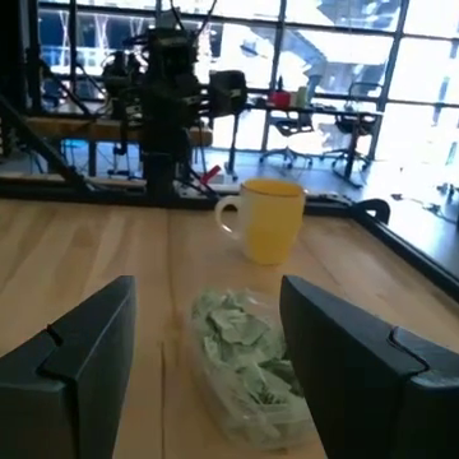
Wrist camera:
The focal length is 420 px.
What's the camera's distance to the yellow mug? Tell me briefly.
Answer: About 52.7 centimeters from the camera.
Looking at the picture, what's the actual width of the yellow mug? Tell me briefly.
Answer: About 11.4 centimeters, judging by the image.
